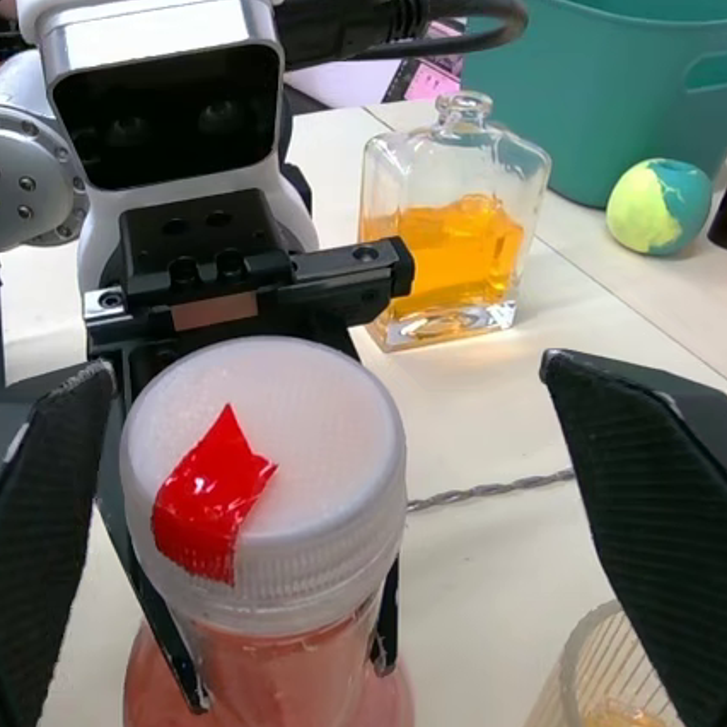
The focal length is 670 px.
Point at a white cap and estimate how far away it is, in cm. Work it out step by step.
Position in the image: (263, 458)
Edge pixels: (263, 338), (263, 633)
Apparent size = 633 - 338 = 295 px
Real size ≈ 3.9 cm
Depth = focal length × real size / apparent size = 670 × 3.9 / 295 = 8.9 cm
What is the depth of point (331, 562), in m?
0.077
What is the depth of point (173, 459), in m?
0.081
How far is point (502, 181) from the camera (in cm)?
36.8
